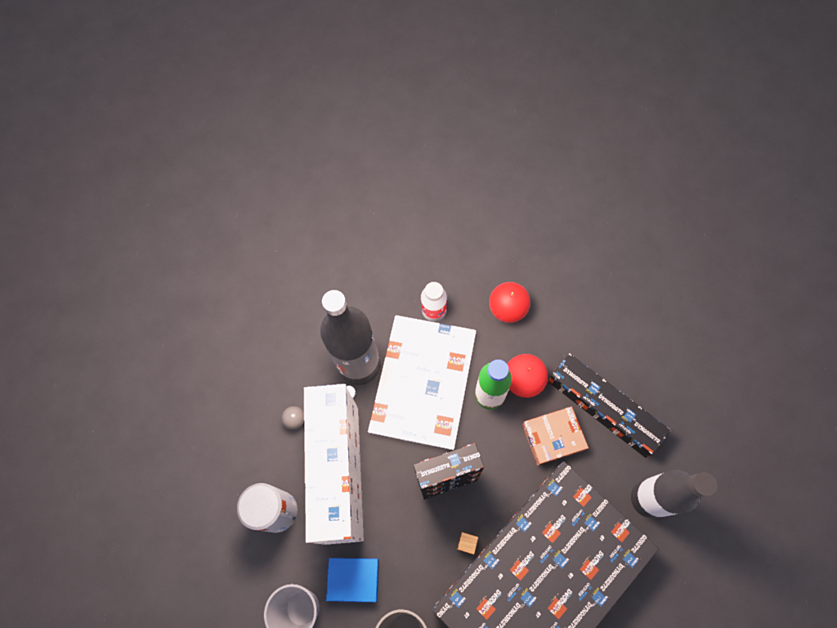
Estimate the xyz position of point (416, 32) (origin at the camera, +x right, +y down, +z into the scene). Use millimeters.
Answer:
(-5, -625, 1398)

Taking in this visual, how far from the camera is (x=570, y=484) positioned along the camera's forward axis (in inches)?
38.82

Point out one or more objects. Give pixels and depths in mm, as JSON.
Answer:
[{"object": "bottle", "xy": [671, 493], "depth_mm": 878}]

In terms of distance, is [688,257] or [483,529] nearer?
[483,529]

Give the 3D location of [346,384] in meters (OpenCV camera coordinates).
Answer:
(-0.126, 0.125, 1.114)

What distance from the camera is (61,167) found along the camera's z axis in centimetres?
129.6

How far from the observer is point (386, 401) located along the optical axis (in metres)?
1.09

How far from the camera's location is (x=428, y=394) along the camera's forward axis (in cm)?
109.1

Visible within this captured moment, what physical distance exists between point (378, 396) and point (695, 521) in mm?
555

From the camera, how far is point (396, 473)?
3.468 feet

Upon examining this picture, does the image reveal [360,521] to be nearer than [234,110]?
Yes

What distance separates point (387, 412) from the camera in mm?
1081

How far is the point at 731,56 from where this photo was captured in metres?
1.35

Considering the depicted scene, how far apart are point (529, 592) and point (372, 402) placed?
39.3 cm

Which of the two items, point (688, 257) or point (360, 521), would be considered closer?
point (360, 521)

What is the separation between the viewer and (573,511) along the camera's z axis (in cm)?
97.1

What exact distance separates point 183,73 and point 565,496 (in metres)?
1.17

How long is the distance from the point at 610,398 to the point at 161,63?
3.851ft
